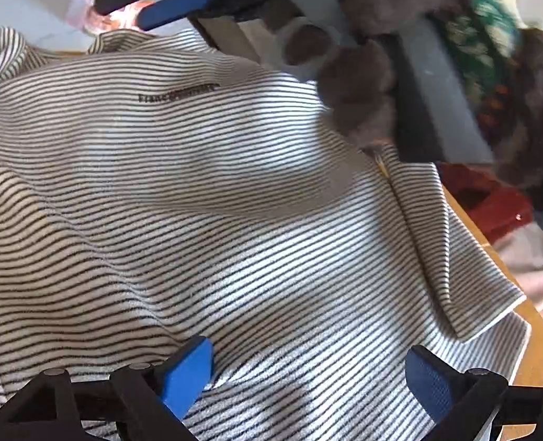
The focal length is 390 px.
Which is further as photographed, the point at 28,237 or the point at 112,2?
the point at 112,2

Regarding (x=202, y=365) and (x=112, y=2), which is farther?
(x=112, y=2)

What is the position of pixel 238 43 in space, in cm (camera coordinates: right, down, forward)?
(-15.0, -73.9, 152.1)

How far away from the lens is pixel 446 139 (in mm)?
151

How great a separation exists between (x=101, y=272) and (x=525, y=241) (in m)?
0.81

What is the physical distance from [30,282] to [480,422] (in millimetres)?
163

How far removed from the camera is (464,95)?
14.4 cm

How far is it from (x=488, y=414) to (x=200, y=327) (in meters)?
0.11

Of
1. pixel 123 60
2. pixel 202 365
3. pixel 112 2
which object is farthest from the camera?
pixel 123 60

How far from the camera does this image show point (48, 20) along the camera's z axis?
22.68 inches

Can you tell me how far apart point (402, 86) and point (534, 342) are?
11.35 inches

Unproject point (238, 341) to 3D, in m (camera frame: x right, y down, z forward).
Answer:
(-0.014, 0.048, 0.151)

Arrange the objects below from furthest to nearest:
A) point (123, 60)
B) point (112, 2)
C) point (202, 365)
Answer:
point (123, 60)
point (112, 2)
point (202, 365)

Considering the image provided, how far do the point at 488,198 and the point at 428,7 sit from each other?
0.63 metres

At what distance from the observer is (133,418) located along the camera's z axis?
0.07m

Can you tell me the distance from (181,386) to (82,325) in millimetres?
52

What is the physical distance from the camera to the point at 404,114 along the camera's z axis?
0.511 feet

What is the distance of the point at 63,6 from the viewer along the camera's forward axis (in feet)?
2.08

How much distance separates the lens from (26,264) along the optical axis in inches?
5.58

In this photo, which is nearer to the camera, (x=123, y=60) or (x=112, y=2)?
(x=112, y=2)

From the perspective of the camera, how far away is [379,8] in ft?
0.44

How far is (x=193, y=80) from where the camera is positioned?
25.3 cm

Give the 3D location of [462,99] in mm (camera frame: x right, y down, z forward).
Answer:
(78, -52, 145)
